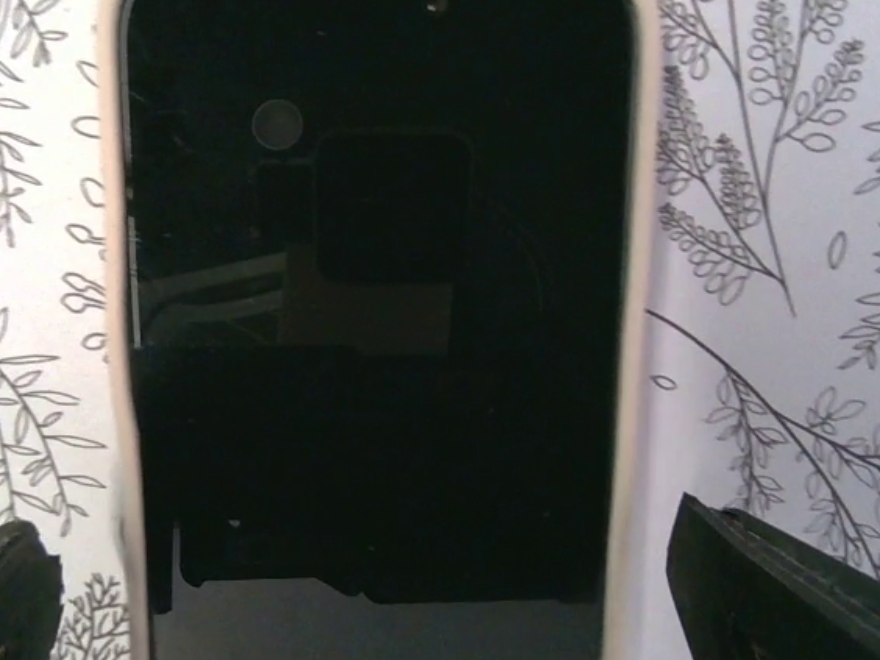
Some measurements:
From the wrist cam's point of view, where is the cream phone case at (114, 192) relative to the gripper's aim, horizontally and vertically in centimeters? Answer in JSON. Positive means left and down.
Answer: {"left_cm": 4.1, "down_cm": -4.5}
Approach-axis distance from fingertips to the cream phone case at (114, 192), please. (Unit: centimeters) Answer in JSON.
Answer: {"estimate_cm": 2.8}
